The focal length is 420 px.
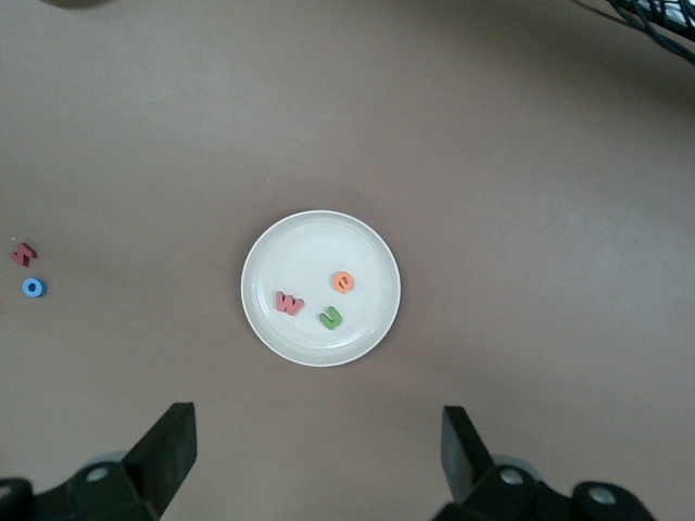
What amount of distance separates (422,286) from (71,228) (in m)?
0.463

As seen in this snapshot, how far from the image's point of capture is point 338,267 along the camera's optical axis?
1.772ft

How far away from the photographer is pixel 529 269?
1.788ft

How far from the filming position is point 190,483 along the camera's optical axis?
0.588 m

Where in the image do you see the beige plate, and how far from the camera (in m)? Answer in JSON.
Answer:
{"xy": [304, 255], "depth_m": 0.538}

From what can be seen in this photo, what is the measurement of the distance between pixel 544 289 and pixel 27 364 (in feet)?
2.301

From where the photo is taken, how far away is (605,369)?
56.1 centimetres

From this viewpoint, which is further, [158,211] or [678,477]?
[678,477]

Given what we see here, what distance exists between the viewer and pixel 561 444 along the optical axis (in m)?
0.574

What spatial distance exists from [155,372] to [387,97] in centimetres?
47.3

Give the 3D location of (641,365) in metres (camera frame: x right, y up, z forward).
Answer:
(0.392, -0.139, 0.560)

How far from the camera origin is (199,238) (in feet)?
1.779

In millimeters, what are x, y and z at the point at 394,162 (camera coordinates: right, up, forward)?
(56, 126, 528)

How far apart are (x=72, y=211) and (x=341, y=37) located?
0.407 metres

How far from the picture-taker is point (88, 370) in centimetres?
56.7

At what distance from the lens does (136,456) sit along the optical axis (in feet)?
0.376

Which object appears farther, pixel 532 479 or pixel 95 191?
pixel 95 191

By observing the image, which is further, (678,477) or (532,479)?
(678,477)
